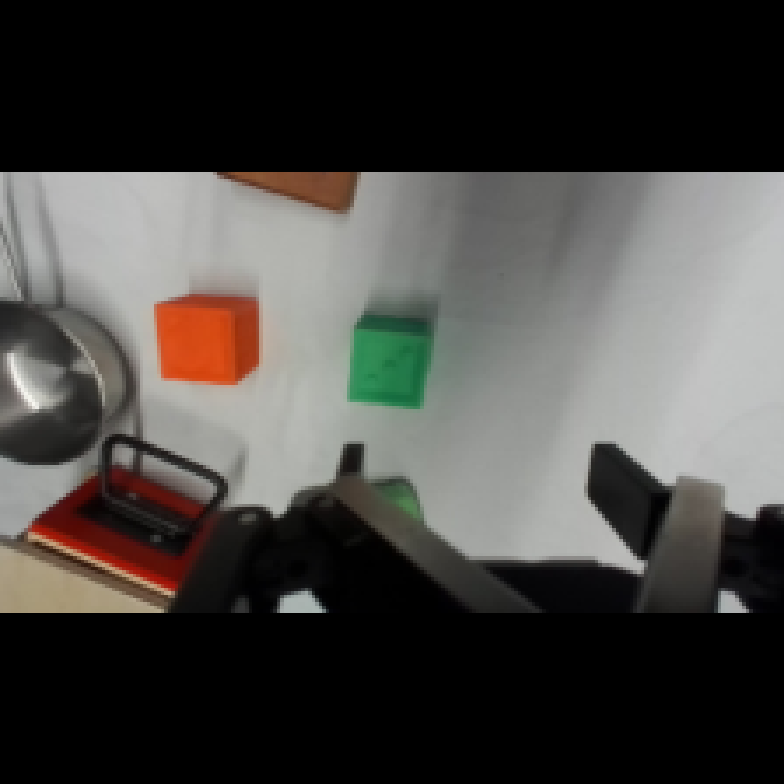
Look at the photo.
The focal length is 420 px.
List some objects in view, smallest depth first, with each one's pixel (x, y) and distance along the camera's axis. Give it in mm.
green object: [390, 365]; 295 mm
orange cube: [211, 341]; 299 mm
metal pot: [64, 376]; 363 mm
green object: [400, 495]; 369 mm

